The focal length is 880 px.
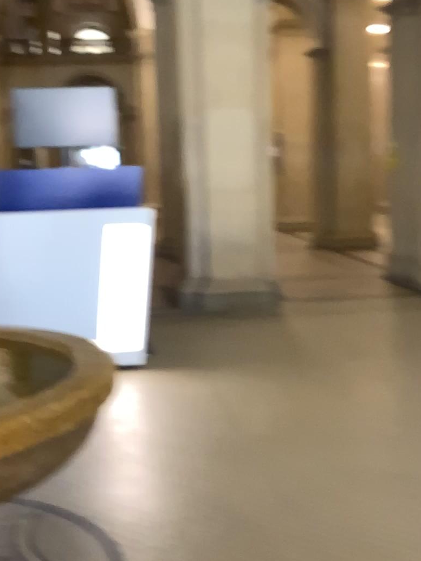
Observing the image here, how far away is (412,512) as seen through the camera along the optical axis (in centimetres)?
358

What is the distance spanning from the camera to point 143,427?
4.79 m

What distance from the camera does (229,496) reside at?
3.81 meters

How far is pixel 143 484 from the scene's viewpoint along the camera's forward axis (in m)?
3.98

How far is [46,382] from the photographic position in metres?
3.12
